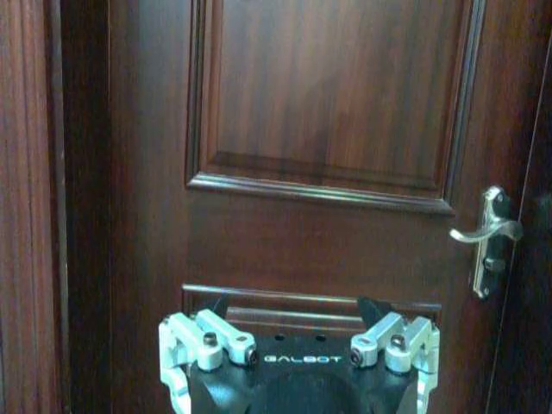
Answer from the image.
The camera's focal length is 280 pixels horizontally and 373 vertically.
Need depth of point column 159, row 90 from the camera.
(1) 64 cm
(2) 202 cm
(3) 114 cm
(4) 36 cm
4
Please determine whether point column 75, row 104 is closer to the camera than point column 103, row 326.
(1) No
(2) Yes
2
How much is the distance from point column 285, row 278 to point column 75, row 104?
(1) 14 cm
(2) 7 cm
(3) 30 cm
3
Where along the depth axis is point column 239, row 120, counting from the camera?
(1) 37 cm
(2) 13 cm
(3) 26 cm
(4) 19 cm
1
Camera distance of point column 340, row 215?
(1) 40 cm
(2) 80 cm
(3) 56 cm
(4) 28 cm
1
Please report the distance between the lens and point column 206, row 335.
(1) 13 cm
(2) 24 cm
1
